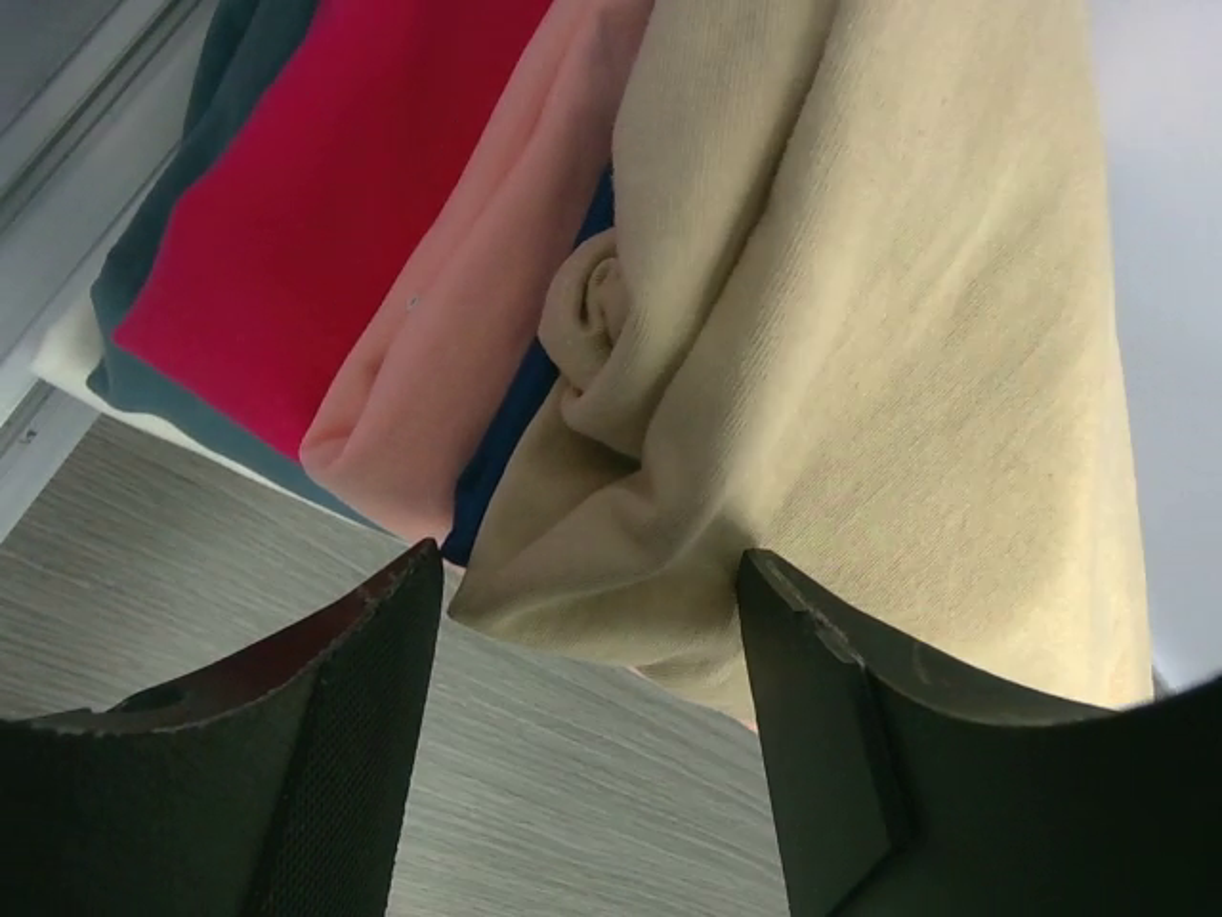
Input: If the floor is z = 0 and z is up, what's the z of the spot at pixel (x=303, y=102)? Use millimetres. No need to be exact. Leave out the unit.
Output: 94
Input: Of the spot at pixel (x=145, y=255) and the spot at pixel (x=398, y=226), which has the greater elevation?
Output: spot at pixel (x=398, y=226)
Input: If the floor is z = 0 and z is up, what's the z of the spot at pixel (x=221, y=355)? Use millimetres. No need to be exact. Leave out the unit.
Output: 81
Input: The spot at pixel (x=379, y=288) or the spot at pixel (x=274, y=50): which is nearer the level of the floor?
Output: spot at pixel (x=274, y=50)
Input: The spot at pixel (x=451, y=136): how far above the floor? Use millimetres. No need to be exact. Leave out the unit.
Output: 99
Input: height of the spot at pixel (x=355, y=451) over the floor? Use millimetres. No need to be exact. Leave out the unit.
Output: 109
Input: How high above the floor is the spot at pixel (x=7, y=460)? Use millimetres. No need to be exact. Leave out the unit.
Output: 0
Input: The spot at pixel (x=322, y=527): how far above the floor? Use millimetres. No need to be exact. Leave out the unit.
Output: 0
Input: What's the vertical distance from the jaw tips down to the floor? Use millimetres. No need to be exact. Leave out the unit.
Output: 147
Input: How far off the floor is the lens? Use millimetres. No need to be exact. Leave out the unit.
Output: 271
